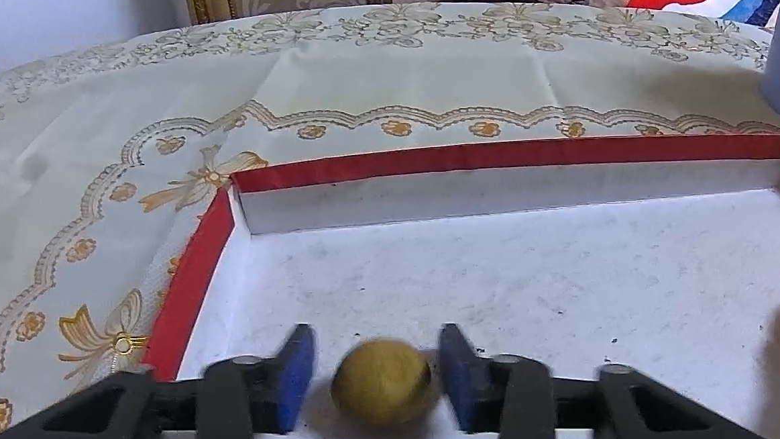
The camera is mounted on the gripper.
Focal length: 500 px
<question>How wide is the small round brownish-green fruit @ (379, 385) from the gripper's point of view? Write numbers in words.</question>
<answer>one inch</answer>
<question>Which is at a greater distance from the camera, the red-rimmed white tray or the small round brownish-green fruit @ (379, 385)?</question>
<answer>the red-rimmed white tray</answer>
